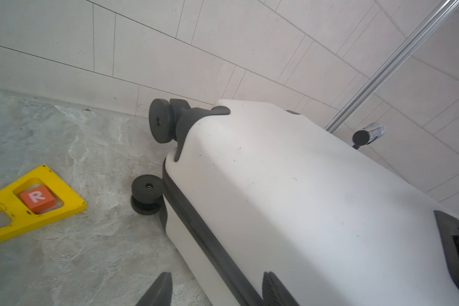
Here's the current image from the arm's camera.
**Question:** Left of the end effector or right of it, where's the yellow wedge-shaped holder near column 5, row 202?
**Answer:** I'd say left.

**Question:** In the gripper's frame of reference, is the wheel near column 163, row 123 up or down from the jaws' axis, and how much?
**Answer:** The gripper should go 3.3 cm up.

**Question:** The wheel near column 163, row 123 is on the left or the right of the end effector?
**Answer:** Looks like left.

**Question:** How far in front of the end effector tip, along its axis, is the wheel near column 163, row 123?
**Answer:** It's 16.9 cm.

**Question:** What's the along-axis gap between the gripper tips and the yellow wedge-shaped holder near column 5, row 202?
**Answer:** That'd be 14.0 cm.

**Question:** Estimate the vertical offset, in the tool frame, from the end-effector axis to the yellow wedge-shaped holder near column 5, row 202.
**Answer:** It's 5.9 cm down in the gripper's frame.

